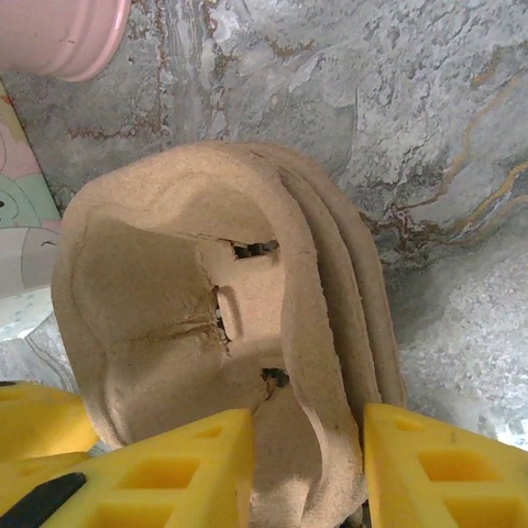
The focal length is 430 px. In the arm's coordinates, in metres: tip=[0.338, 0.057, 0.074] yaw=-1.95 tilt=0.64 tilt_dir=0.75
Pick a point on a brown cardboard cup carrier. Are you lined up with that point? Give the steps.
Brown cardboard cup carrier: at (218, 286)
Spot straight below the gripper: (316, 420)
Gap right in the image ≈ -0.066 m
Gap up in the image ≈ 0.016 m
Image right, in the arm's axes = (cos(yaw), sin(yaw)) = (cos(-1.95), sin(-1.95)) = (-0.370, -0.929)
Image up, in the arm's axes = (-sin(yaw), cos(yaw)) = (0.929, -0.370)
Move = gap right × image right + gap up × image up = -0.066 × (-0.370, -0.929) + 0.016 × (0.929, -0.370) = (0.039, 0.055) m
Target = tip + move = (0.338, 0.057) + (0.039, 0.055) = (0.377, 0.112) m
Length of the move = √(0.039² + 0.055²) = 0.067 m
Lined up (within 0.02 m)? 0.067 ≥ 0.02, so no
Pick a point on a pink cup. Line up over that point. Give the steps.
Pink cup: at (64, 39)
Spot straight below the gripper: (316, 420)
Gap right in the image ≈ -0.139 m
Gap up in the image ≈ 0.114 m
Image right, in the arm's axes = (cos(yaw), sin(yaw)) = (cos(-1.95), sin(-1.95)) = (-0.370, -0.929)
Image up, in the arm's axes = (-sin(yaw), cos(yaw)) = (0.929, -0.370)
Move = gap right × image right + gap up × image up = -0.139 × (-0.370, -0.929) + 0.114 × (0.929, -0.370) = (0.157, 0.087) m
Target = tip + move = (0.338, 0.057) + (0.157, 0.087) = (0.495, 0.144) m
Length of the move = √(0.157² + 0.087²) = 0.179 m
Already lined up (within 0.02 m)? 0.179 ≥ 0.02, so no
